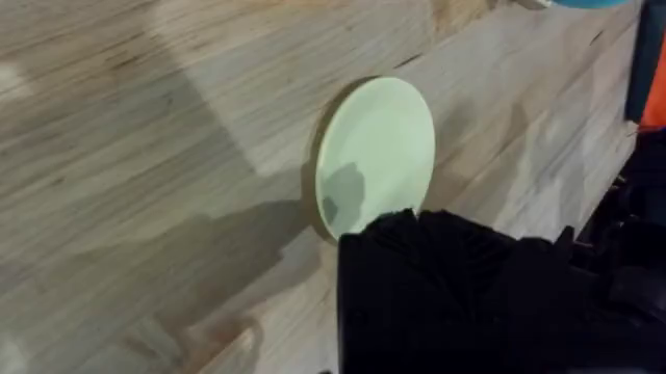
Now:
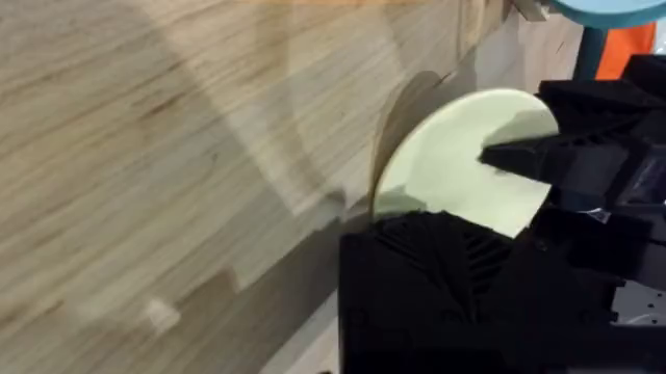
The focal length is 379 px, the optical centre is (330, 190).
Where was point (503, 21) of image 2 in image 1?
[490, 8]
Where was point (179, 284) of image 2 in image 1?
[146, 188]
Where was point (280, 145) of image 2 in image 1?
[228, 99]
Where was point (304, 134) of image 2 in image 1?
[250, 93]
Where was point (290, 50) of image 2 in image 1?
[231, 29]
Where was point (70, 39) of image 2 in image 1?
[64, 17]
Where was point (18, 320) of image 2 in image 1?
[35, 183]
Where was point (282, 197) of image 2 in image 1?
[233, 140]
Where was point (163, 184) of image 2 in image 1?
[130, 114]
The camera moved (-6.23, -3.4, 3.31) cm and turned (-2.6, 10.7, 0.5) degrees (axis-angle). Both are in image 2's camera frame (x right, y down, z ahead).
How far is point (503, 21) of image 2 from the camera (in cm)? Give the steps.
Match in image 1: (490, 8)
Lens distortion: small
Corrected for the turn = (490, 8) rotated by (2.6, -10.7, -0.5) degrees = (413, -3)
Parallax in x = 413 - 503 = -90 px
Pixels from centre = 413 - 330 = 83 px
Depth = (focal length * move right - pixels from centre * move ahead) / parallax = (379 * (-6.23) - 83 * 3.31) / (-90) = (-2361.17 - 274.73) / (-90) = -2635.9 / (-90) = 29.3 cm
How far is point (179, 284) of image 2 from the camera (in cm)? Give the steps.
Match in image 1: (146, 188)
Lens distortion: small
Corrected for the turn = (146, 188) rotated by (2.6, -10.7, -0.5) degrees = (48, 172)
Parallax in x = 48 - 179 = -131 px
Pixels from centre = 48 - 330 = -282 px
Depth = (focal length * move right - pixels from centre * move ahead) / parallax = (379 * (-6.23) - (-282) * 3.31) / (-131) = (-2361.17 - (-933.42)) / (-131) = -1427.75 / (-131) = 10.9 cm
